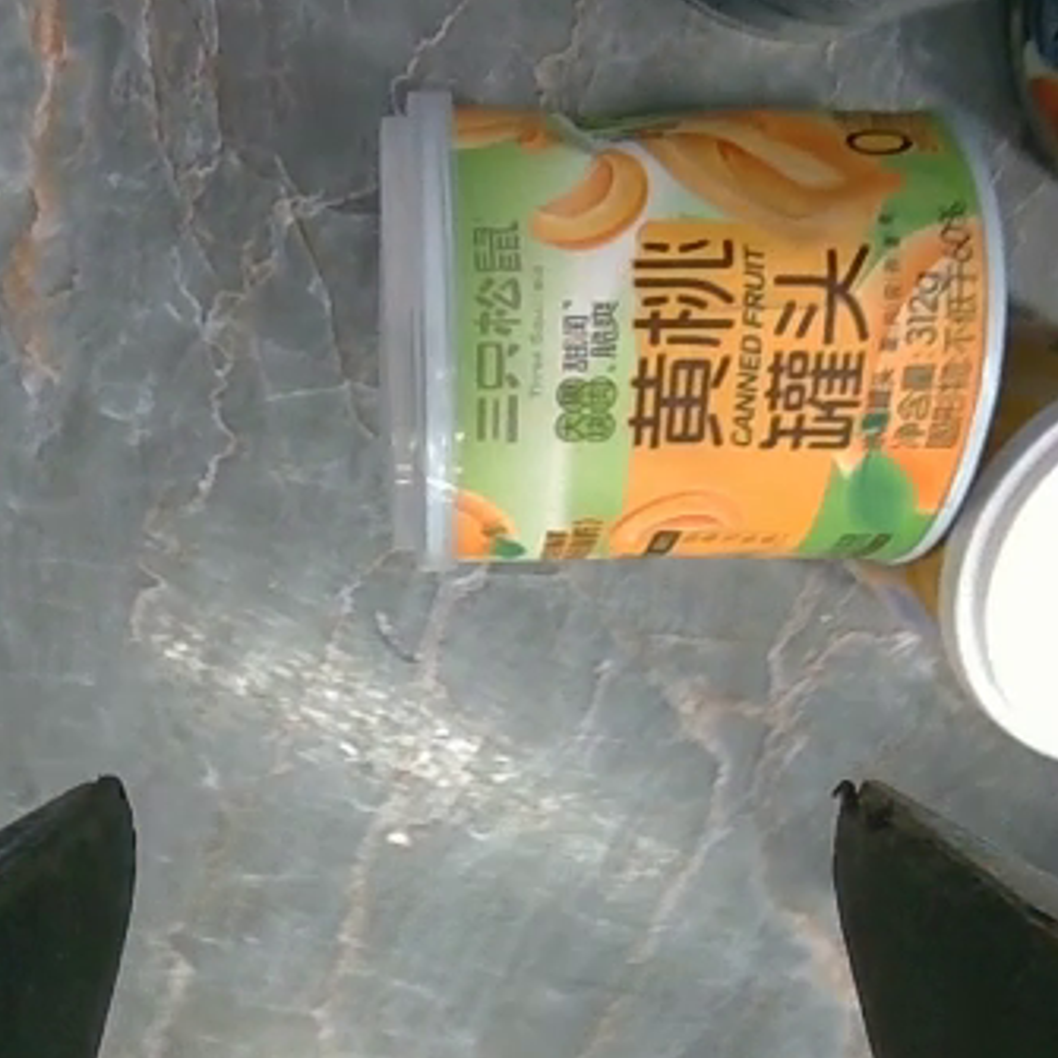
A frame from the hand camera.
The real width of the can at (702, 336) is roughly 88 mm.
